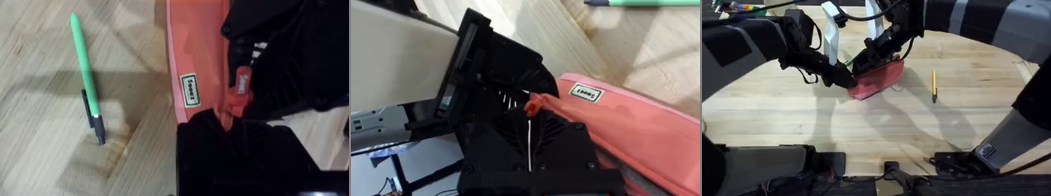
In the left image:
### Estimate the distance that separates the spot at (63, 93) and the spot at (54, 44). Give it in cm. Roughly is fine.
About 5 cm.

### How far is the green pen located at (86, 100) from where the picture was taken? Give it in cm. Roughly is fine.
About 22 cm.

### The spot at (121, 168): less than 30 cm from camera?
Yes.

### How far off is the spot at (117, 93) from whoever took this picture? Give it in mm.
About 233 mm.

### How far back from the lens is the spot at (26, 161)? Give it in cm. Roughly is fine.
About 21 cm.

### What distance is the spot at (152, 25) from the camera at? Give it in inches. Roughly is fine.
About 10 in.

